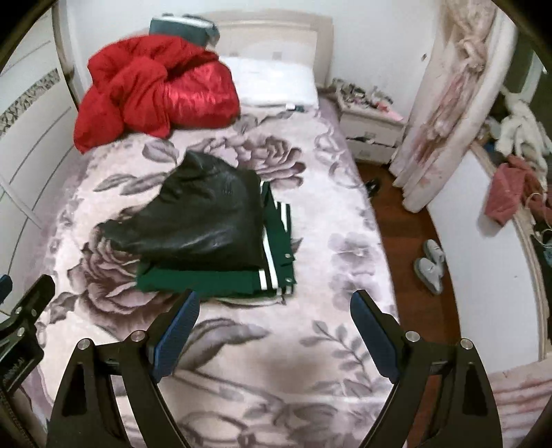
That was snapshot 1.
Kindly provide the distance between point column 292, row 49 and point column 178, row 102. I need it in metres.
About 0.934 m

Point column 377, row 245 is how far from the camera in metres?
About 0.579 m

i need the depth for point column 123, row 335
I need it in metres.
About 0.375 m

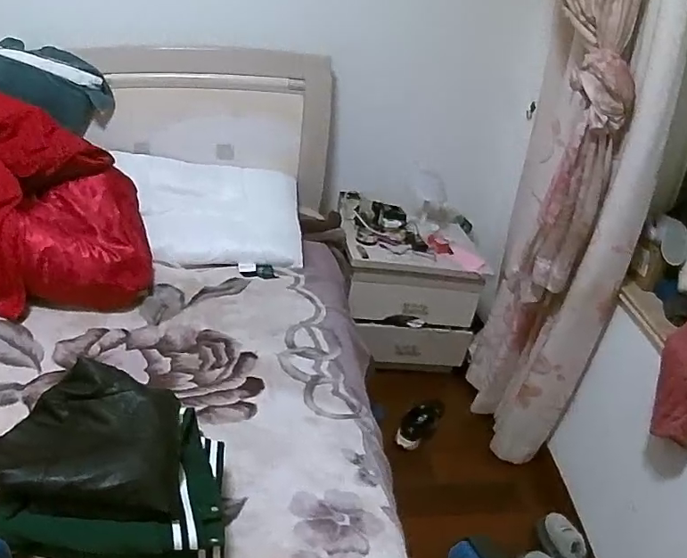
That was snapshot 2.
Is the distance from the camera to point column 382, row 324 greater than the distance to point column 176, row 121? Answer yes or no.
Yes

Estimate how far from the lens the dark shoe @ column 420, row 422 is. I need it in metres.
About 2.120 m

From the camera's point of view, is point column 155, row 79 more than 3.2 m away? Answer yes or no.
No

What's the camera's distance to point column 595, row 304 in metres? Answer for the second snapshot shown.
About 1.723 m

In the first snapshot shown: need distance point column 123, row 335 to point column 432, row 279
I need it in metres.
About 1.618 m

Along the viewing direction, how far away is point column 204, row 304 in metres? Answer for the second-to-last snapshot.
About 0.464 m

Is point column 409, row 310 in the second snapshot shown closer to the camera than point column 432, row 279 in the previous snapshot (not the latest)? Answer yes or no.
No

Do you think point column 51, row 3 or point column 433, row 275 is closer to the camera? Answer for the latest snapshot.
Point column 51, row 3

